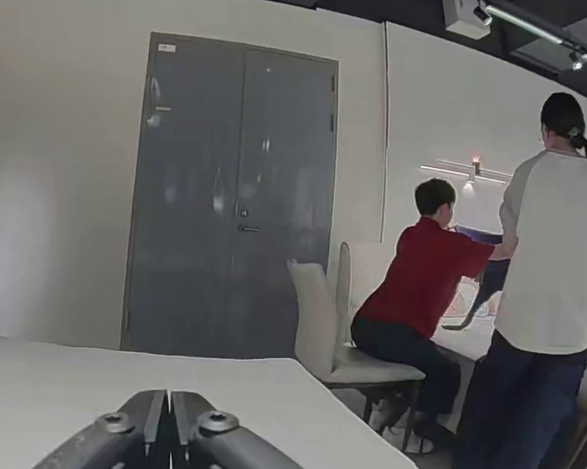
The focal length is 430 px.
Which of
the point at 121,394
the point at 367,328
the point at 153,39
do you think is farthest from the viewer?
the point at 153,39

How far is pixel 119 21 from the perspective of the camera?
264.8cm

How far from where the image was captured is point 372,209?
3.302 meters

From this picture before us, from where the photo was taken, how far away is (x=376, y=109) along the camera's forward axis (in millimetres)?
3322

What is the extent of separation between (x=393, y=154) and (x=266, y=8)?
147.7 cm

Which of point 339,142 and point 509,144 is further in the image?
point 509,144

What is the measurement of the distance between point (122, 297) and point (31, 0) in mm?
2290

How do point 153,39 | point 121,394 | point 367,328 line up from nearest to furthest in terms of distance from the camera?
point 121,394 → point 367,328 → point 153,39

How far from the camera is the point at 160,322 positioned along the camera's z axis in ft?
9.149

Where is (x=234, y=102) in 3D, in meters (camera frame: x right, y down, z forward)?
(-0.391, -0.927, 2.943)

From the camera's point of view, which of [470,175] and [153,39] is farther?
[470,175]

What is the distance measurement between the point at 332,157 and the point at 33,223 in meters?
2.176

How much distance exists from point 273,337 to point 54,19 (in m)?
2.801

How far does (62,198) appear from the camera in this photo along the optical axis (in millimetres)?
2533

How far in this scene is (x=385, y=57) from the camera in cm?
336.0

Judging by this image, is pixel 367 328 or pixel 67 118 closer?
pixel 367 328

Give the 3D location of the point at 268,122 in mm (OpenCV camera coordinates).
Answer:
(-163, -794, 3027)

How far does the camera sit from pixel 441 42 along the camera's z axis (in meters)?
3.543

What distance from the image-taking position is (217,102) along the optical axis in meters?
2.903

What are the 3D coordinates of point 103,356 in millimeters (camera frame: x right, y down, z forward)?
(-551, 374, 1165)

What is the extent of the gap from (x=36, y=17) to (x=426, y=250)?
2925mm

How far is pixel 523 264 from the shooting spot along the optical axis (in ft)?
4.284

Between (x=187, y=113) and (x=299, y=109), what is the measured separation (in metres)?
0.824
